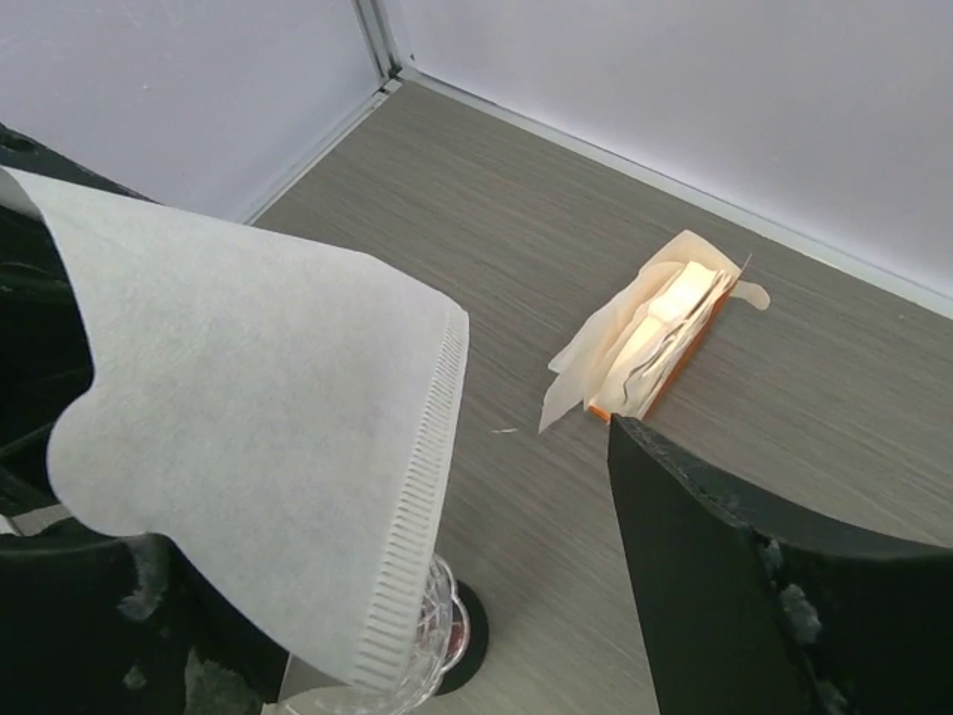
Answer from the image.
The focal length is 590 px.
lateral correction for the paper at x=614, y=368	Right.
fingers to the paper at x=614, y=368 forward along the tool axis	23 centimetres.
